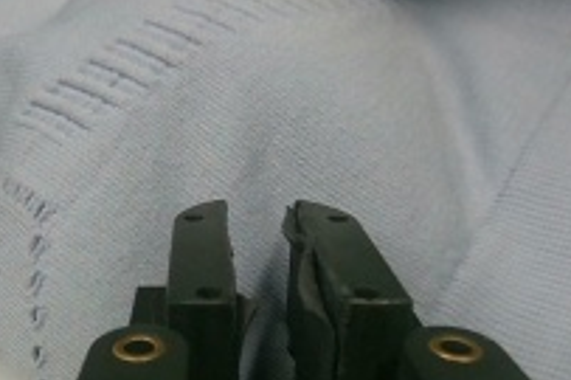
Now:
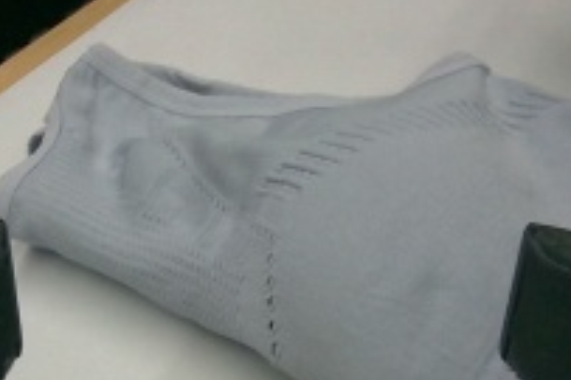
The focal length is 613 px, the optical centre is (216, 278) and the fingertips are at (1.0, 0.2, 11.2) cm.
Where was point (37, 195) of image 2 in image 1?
out of view
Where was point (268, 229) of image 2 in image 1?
[34, 193]
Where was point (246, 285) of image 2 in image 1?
[2, 284]
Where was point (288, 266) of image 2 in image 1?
[63, 259]
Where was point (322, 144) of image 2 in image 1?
[121, 47]
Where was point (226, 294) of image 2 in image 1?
out of view
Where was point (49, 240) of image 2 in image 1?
out of view
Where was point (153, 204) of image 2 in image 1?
out of view
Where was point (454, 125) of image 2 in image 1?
[324, 8]
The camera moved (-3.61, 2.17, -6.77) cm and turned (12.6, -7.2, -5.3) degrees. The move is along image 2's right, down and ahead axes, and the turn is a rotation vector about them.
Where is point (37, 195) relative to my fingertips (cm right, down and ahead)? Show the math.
Match in image 1: out of view, so can't triangulate
Depth by eye ≈ 25.3 cm
Right of the camera = (x − centre x) × depth ÷ focal length = (37 − 216) × 25.3 ÷ 613 = -7.4 cm
Down from the camera = (y − centre y) × depth ÷ focal length = (195 − 278) × 25.3 ÷ 613 = -3.4 cm
From the fingertips = (right, down, depth) − fingertips = (-7.4, -3.4, 25.3) − (1.0, 0.2, 11.2) = (-8.4, -3.6, 14.1) cm
Would closing now pinch that exact spot? no
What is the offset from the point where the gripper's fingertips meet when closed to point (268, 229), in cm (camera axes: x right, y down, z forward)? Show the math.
Match in image 1: (34, 193)
Lens distortion: small
Without the rotation = (34, 193) rotated by (-12.6, 7.2, 5.3) degrees = (119, 317)
Parallax in x = 119 − 268 = -149 px
Pixels from centre = 119 − 216 = -97 px
Depth = (focal length × move right − pixels from centre × move ahead) ÷ parallax = (613 × (-3.61) − (-97) × (-6.77)) ÷ (-149) = (-2212.93 − 656.69) ÷ (-149) = -2869.62 ÷ (-149) = 19.3 cm
Right of the camera = (x − centre x) × depth ÷ focal length = (268 − 216) × 19.3 ÷ 613 = 1.6 cm
Down from the camera = (y − centre y) × depth ÷ focal length = (229 − 278) × 19.3 ÷ 613 = -1.5 cm
From the fingertips = (right, down, depth) − fingertips = (1.6, -1.5, 19.3) − (1.0, 0.2, 11.2) = (0.6, -1.7, 8.1) cm
Would closing now pinch that exact spot? no
